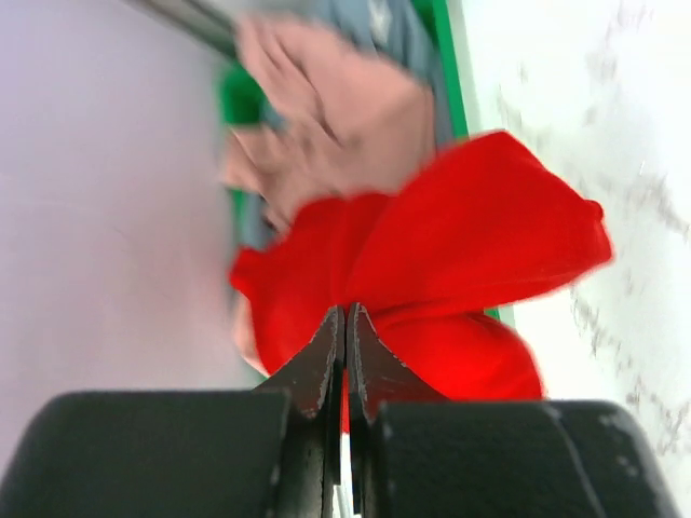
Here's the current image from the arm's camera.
sensor-to-spot at column 289, row 133 distance:
44.8 cm
the spot at column 622, row 121 distance to camera:
35.8 cm
distance between the spot at column 622, row 121 and the spot at column 619, row 315:
16.8 cm
measured depth of the spot at column 173, row 370:
35.7 cm
the spot at column 356, row 348 compared to the spot at column 619, row 315, nearer:
the spot at column 356, row 348
depth reading for the spot at column 444, row 101:
37.3 cm
range to the spot at column 167, row 173:
37.8 cm
straight-line distance the spot at column 167, row 173 to the spot at column 356, row 348:
33.7 cm
